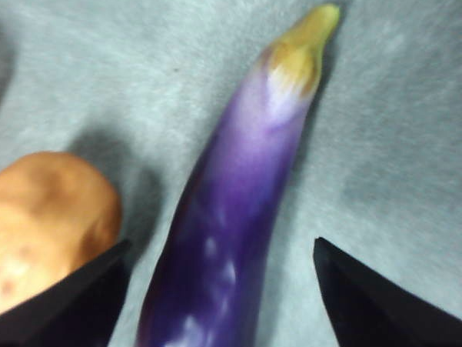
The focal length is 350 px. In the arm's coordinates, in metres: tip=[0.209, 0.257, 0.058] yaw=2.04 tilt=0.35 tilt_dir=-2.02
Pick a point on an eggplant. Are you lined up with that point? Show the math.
Eggplant: at (231, 206)
Spot straight below the gripper: (224, 250)
Offset right in the picture ≈ 0.004 m
Offset up in the picture ≈ 0.019 m
Picture right, in the arm's axes = (cos(yaw), sin(yaw)) = (cos(2.04), sin(2.04)) = (-0.452, 0.892)
Picture up, in the arm's axes = (-sin(yaw), cos(yaw)) = (-0.892, -0.452)
Move = offset right × picture right + offset up × picture up = 0.004 × (-0.452, 0.892) + 0.019 × (-0.892, -0.452) = (-0.019, -0.005) m
Target = tip + move = (0.209, 0.257) + (-0.019, -0.005) = (0.190, 0.252) m
Distance to move = √((-0.019)² + (-0.005)²) = 0.01965 m
Lined up (within 0.02 m)? 0.01965 < 0.02, so yes
